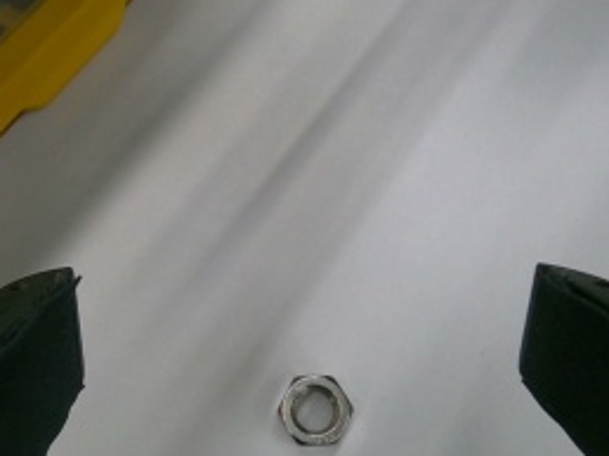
The round metal nut at (308, 383) less wide than 60 millimetres?
Yes
